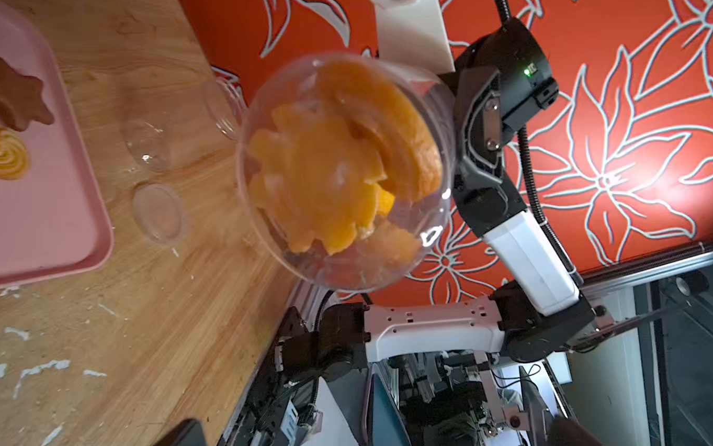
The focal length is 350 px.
Please determine how far apart the surface at column 184, row 275 and the surface at column 153, row 389 are. (Unit: inches) Answer in JSON.

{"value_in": 4.8}

So how far away from us is the surface at column 184, row 275 in this picture? (Unit: inches) Answer in JSON.

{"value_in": 16.6}

How far off is the surface at column 292, row 58 from the surface at column 578, row 94? (Unit: inches) Answer in JSON.

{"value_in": 21.5}

